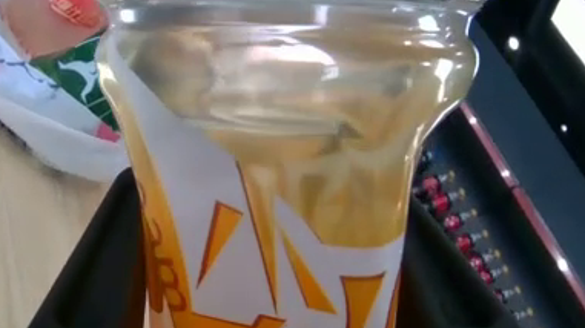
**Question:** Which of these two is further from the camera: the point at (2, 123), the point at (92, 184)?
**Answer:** The point at (92, 184).

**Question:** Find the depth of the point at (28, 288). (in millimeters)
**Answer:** 240 mm.

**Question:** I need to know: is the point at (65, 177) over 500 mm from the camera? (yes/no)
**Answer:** No.

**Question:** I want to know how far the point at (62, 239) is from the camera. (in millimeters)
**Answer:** 289 mm.

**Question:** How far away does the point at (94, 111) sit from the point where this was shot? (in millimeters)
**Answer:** 303 mm.

